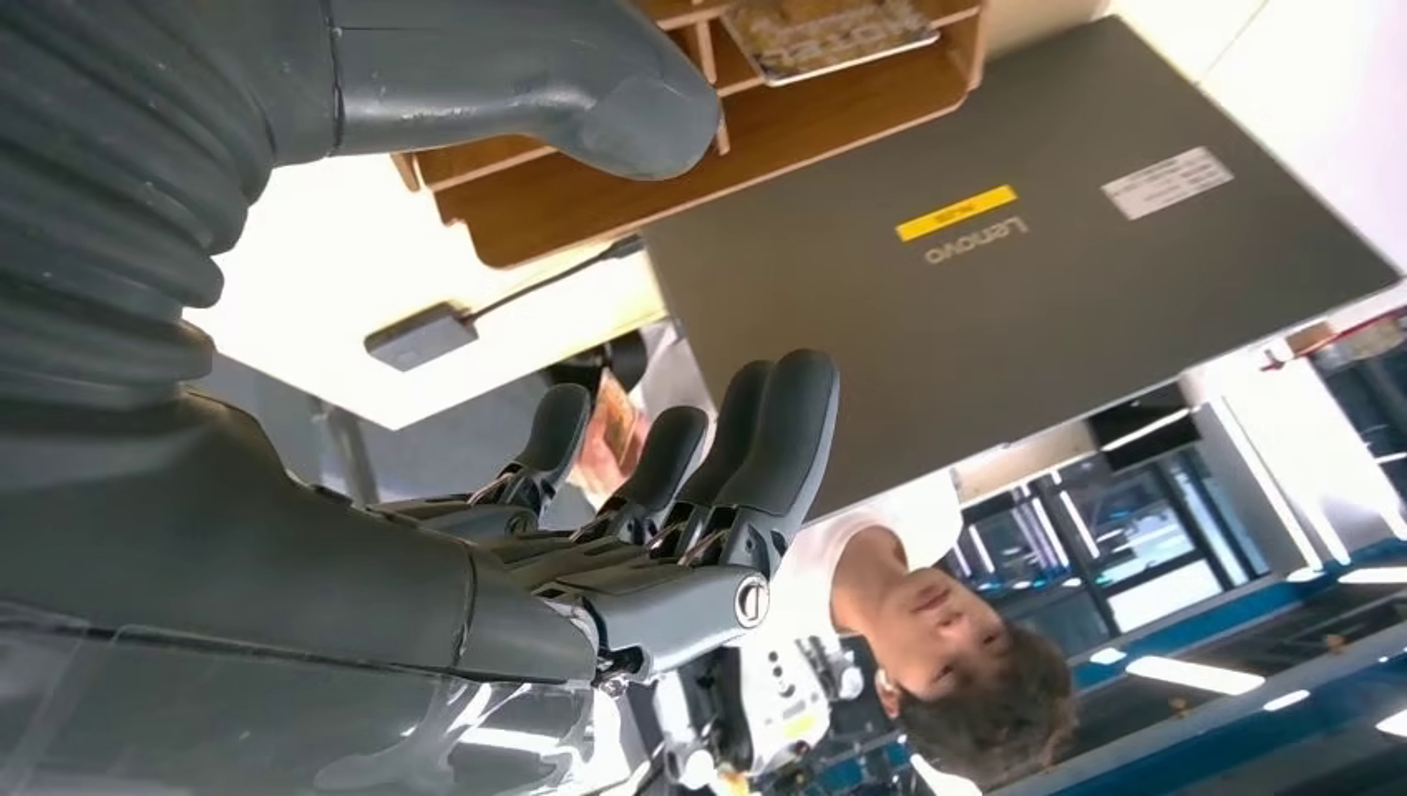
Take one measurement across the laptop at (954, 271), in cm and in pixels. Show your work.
True span ≈ 35.1 cm
Endpoints: (704, 376), (1258, 146)
Span in the image = √((1258 − 704)² + (376 − 146)²) = 600 px
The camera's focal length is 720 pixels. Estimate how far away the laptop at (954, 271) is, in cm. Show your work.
Distance from the camera = focal length × true span ÷ span in the image = 720 × 35.1 ÷ 600 = 42.1 cm
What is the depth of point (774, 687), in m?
2.02
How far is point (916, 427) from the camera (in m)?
0.37
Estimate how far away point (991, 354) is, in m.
0.38
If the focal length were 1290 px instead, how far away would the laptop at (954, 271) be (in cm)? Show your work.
Distance from the camera = focal length × true span ÷ span in the image = 1290 × 35.1 ÷ 600 = 75.5 cm
